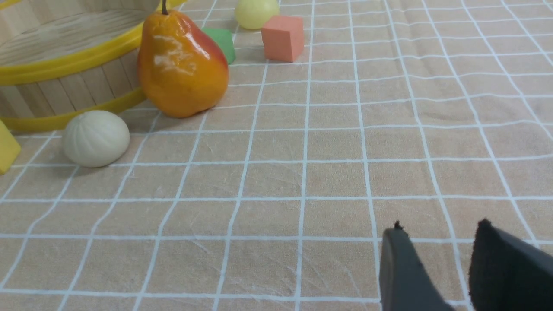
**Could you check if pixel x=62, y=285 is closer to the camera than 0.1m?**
No.

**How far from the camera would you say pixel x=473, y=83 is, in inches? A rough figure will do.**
About 15in.

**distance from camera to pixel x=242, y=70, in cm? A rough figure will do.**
About 44cm.

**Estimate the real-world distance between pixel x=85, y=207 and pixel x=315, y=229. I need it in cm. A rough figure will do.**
About 18cm.

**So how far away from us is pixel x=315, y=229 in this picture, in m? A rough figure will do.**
About 0.27m.

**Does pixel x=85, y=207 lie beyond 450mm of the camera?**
No.

